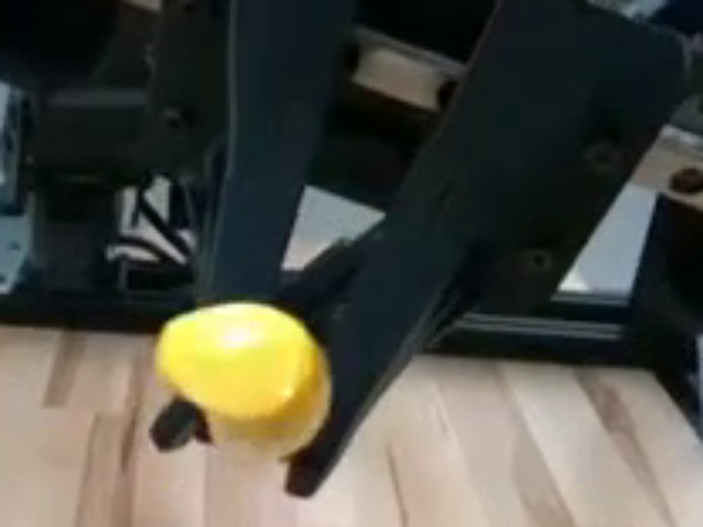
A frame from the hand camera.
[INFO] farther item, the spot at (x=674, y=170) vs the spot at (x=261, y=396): The spot at (x=674, y=170).
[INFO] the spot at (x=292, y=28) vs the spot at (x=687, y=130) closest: The spot at (x=292, y=28).
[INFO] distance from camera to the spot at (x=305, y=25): 16 centimeters.
